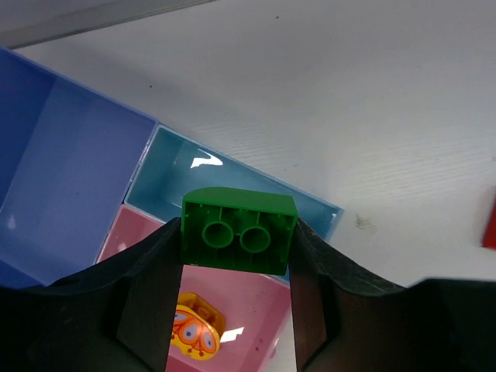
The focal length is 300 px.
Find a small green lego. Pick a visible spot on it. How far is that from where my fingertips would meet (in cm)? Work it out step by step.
Where the fingertips would meet: pixel (233, 225), depth ≈ 14.9 cm
Small green lego: pixel (235, 229), depth ≈ 12.7 cm
Ahead = object depth - fingertip depth = 12.7 - 14.9 = -2.2 cm
Right of the fingertips ≈ 0.1 cm
Down from the fingertips ≈ -0.1 cm
Distance = sqrt(ahead^2 + right^2 + down^2) = sqrt((-2.2)^2 + 0.1^2 + (-0.1)^2) = 2.2 cm
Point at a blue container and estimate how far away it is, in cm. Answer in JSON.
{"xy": [73, 145], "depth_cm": 33.6}
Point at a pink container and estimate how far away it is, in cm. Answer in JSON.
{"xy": [253, 302], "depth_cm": 31.6}
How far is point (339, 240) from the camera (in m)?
0.310
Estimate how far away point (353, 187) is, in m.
0.308
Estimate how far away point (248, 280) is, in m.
0.317
